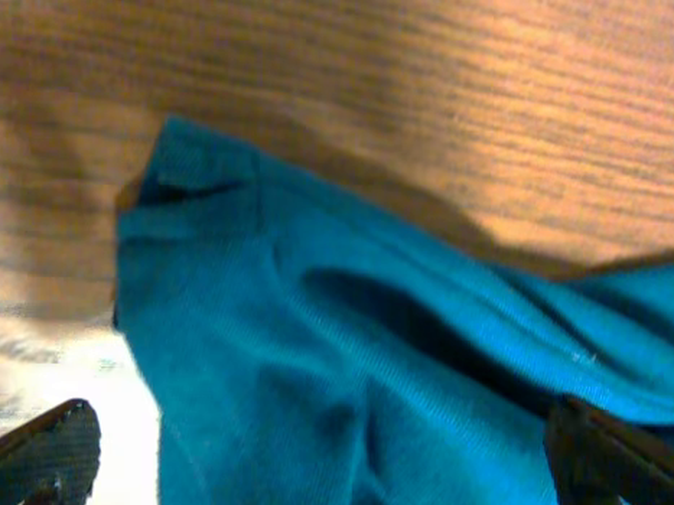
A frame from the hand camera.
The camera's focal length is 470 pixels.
> Tell me how far it is between the surface at (147, 147) and the surface at (400, 364). Roughly is fine.
4 in
> Taking depth into account, what's the distance between the surface at (240, 407) and the surface at (576, 416)? Roughly is fine.
4 in
> Of the surface at (575, 139) and the surface at (208, 111), is the latter farther from the camera?
No
> How far back from the lens is the surface at (240, 407)? Roughly is fine.
6 in
